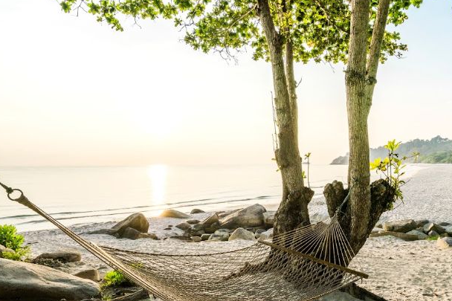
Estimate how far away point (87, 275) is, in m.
3.85
